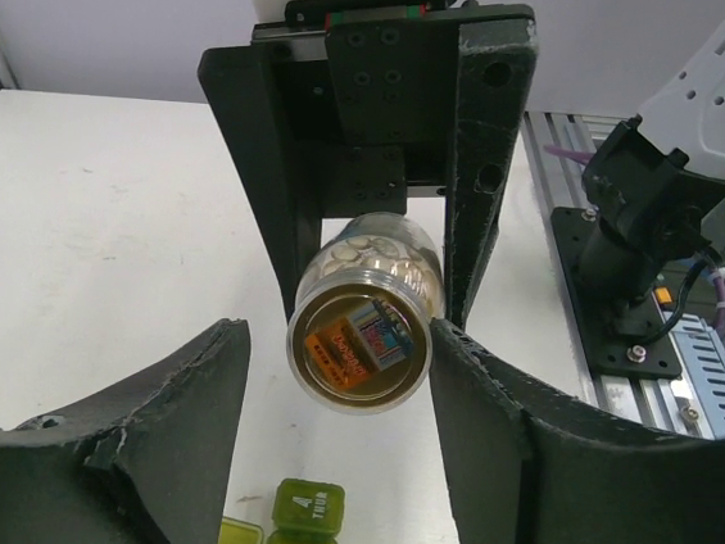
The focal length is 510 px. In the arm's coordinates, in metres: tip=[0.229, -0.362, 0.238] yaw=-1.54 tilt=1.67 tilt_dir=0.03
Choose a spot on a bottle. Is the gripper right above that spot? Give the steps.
Bottle: pixel (370, 291)
Spot straight below the gripper: (335, 331)
Offset right in the picture ~ 0.009 m
Offset up in the picture ~ 0.000 m
Picture right, in the arm's axes = (cos(yaw), sin(yaw)) = (cos(-1.54), sin(-1.54)) = (0.031, -1.000)
Picture up, in the arm's axes = (-sin(yaw), cos(yaw)) = (1.000, 0.031)
Move = offset right * picture right + offset up * picture up = 0.009 * (0.031, -1.000) + 0.000 * (1.000, 0.031) = (0.000, -0.009) m
New position = tip + move = (0.229, -0.362) + (0.000, -0.009) = (0.229, -0.371) m
Length of the move = sqrt(0.000**2 + (-0.009)**2) = 0.009 m
Lined up (within 0.02 m)? 0.009 < 0.02, so yes
